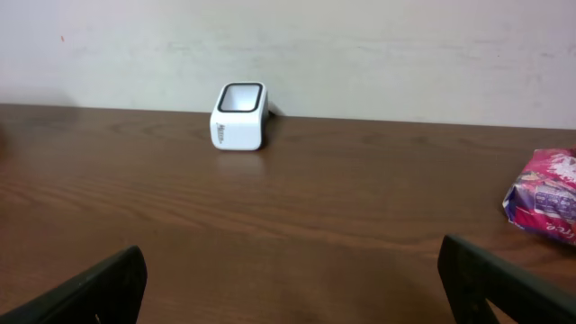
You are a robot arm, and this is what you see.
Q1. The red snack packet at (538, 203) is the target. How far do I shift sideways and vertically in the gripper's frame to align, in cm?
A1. Right: 26.3 centimeters, down: 9.5 centimeters.

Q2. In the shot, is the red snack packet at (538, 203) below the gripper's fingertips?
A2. No.

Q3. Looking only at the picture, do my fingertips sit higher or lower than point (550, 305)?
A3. Higher.

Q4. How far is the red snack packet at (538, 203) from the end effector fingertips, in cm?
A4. 33.6 centimeters.

